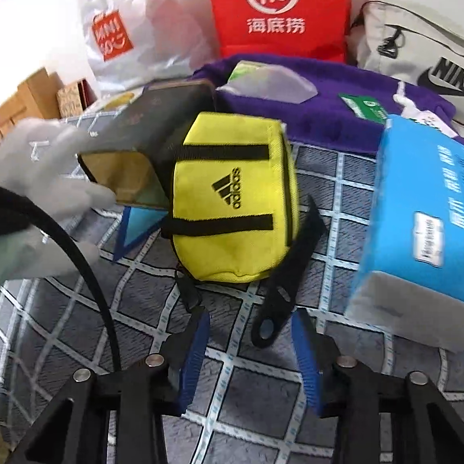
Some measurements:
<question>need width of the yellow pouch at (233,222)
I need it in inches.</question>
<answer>Best guess: 3.0 in.</answer>
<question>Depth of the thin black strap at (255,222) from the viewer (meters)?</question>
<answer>I'd estimate 0.141 m.</answer>
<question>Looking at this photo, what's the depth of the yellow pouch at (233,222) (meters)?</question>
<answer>Close to 0.143 m.</answer>
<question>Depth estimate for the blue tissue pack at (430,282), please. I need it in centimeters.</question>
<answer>8.1 cm or so.</answer>
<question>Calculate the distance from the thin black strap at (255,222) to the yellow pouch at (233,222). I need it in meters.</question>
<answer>It comes to 0.013 m.</answer>
